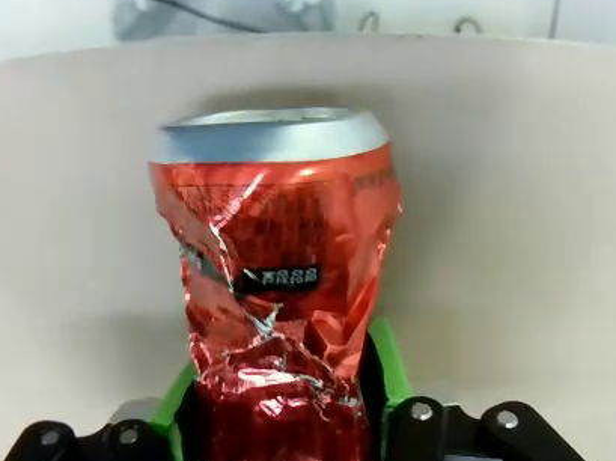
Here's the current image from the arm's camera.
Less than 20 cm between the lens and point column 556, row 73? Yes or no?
yes

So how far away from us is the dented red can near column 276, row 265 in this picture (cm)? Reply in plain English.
Looking through the camera, the dented red can near column 276, row 265 is about 10.6 cm away.

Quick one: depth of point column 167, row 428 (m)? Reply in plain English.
From the lens, point column 167, row 428 is about 0.102 m away.

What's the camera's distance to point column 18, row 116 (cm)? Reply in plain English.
Along the camera's viewing axis, point column 18, row 116 is 14.5 cm out.

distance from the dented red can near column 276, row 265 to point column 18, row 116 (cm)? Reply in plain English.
The actual distance between the dented red can near column 276, row 265 and point column 18, row 116 is close to 9.7 cm.

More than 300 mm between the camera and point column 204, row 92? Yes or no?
no

